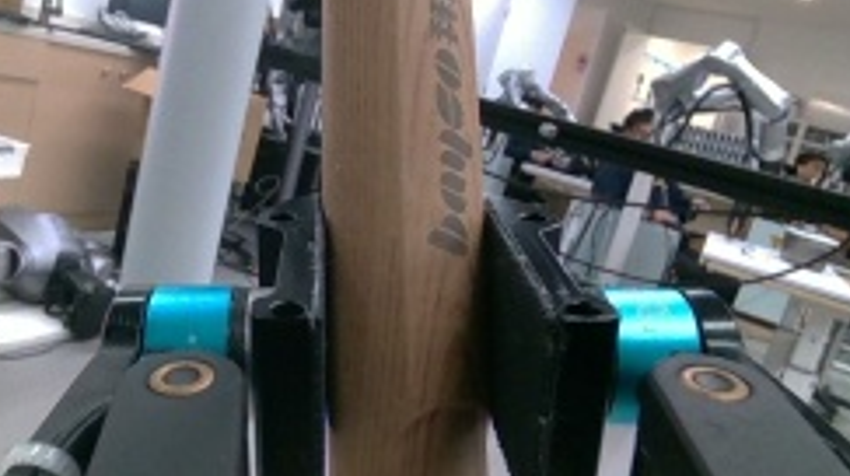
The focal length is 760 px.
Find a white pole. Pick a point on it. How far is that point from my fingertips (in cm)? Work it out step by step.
Where the fingertips would meet: at (393, 281), depth: about 11.4 cm
White pole: at (211, 40), depth: about 16.1 cm
Forward = object depth - fingertip depth = 16.1 - 11.4 = 4.7 cm
Right of the fingertips: about -3.5 cm
Down from the fingertips: about -4.8 cm
Distance = sqrt(forward^2 + right^2 + down^2) = sqrt(4.7^2 + (-3.5)^2 + (-4.8)^2) = 7.6 cm
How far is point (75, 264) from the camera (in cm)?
230.7
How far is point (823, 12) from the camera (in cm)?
489.7
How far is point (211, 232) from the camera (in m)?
0.174
